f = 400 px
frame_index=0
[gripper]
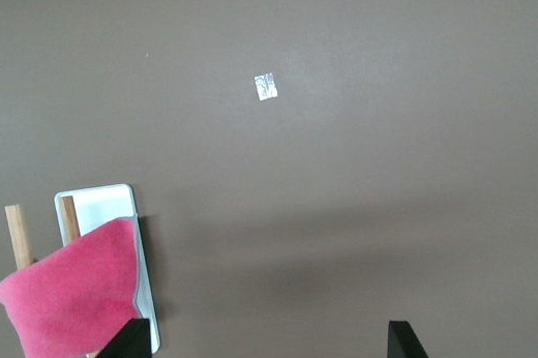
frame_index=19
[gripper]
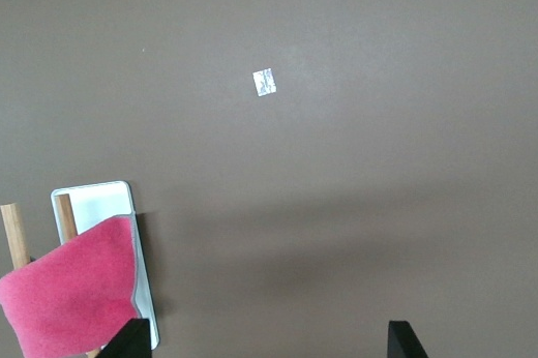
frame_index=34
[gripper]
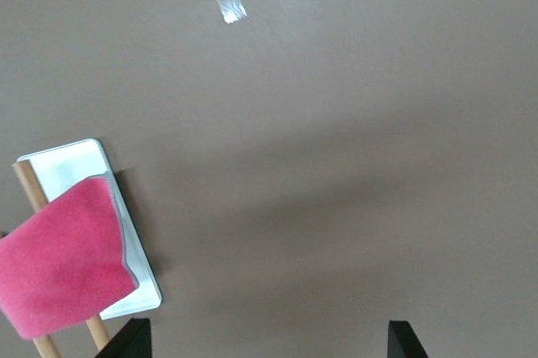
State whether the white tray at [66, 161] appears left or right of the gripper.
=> left
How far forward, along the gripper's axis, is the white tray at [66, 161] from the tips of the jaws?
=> 33.7 centimeters
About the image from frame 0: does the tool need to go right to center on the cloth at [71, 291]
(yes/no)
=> no
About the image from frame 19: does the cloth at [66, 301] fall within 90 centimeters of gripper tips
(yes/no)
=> yes
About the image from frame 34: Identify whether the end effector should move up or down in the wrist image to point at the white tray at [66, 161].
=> up
